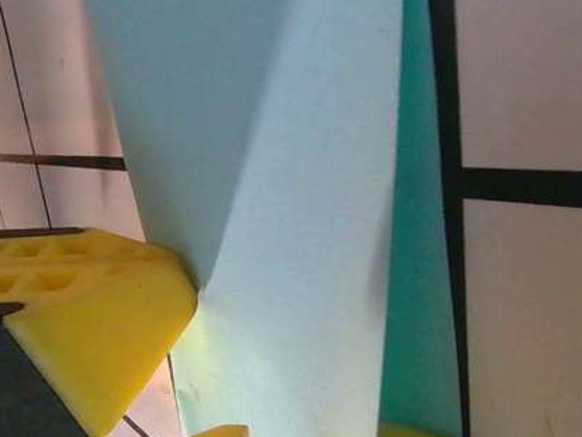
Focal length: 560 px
Along the viewing direction, how far away is pixel (104,184)? Give it in centimetres.

Looks like 17.0cm.

i need the depth for pixel (414,302)
Give it in centimetres.

It's about 8.1cm away.

Checking: how far is pixel (544,170) from my camera right now? Give it in centimetres.

6.2cm from the camera.

What's the z-distance of pixel (163,142) from the camera? Give it in centimetres.

It's 13.2cm away.

Depth of pixel (554,353) from the viewer? Give it in centimetres.

6.5cm.

Give the 3D distance separating pixel (544,170) and pixel (204,197). Give it in centimetres.

Roughly 7.7cm.

From the camera, how far is pixel (204,197)? Give it in centimetres.

Depth: 12.3cm.

Give the 3D distance separating pixel (554,353) and pixel (104,184). Give it in centimetres.

That's roughly 13.9cm.

